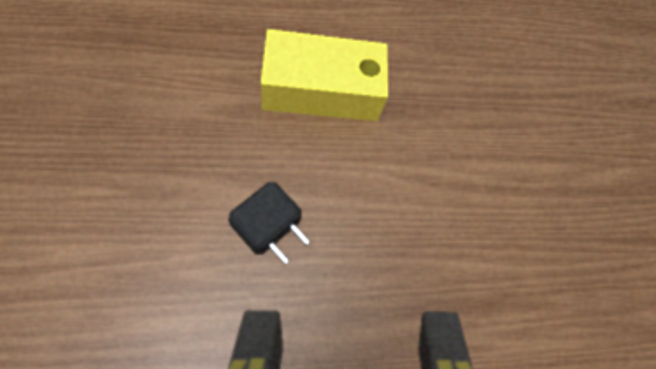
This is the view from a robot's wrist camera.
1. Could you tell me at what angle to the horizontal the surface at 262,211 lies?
0 degrees
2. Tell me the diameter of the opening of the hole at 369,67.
18 millimetres
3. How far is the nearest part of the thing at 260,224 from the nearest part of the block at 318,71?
69 millimetres
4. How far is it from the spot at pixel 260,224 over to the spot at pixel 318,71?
123 millimetres
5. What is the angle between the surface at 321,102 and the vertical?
0 degrees
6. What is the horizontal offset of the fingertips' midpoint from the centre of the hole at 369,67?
204 millimetres
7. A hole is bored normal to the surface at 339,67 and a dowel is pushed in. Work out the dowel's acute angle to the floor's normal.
0 degrees
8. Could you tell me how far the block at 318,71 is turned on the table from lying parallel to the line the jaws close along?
0 degrees
